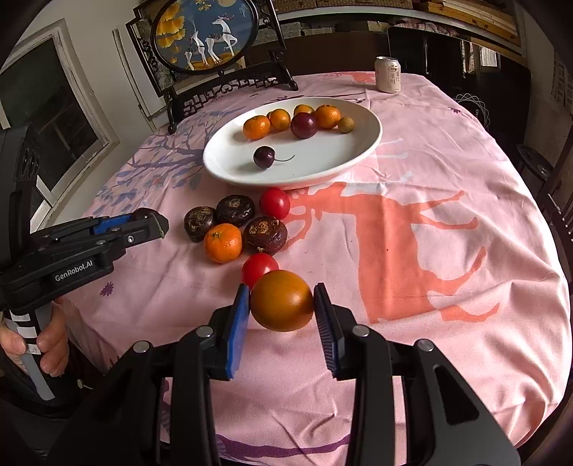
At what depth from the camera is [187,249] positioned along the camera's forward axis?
229 millimetres

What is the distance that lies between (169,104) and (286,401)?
0.722m

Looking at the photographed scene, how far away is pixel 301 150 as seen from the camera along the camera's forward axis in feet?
0.949

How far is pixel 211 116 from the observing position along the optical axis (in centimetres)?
50.2

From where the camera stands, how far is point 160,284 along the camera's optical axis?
206 millimetres

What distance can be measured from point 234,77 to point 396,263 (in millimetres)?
642

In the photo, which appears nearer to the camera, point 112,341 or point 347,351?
point 347,351

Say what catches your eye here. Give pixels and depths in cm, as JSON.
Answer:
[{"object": "mandarin", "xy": [222, 243], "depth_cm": 19.1}, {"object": "orange-brown round fruit", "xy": [281, 301], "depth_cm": 11.0}]

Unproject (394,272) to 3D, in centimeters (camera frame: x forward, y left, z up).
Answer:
(16.3, -9.0, -3.1)

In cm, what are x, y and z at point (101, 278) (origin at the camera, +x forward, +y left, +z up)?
(23.3, 26.3, -6.4)

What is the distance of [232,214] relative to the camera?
0.724ft

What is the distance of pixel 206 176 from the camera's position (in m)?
0.312

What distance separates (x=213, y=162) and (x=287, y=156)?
10.3 cm

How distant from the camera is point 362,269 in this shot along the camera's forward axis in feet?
0.565

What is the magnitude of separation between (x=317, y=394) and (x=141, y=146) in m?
0.708

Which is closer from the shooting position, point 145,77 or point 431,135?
point 431,135

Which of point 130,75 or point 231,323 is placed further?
point 130,75

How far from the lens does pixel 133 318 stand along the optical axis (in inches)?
7.15
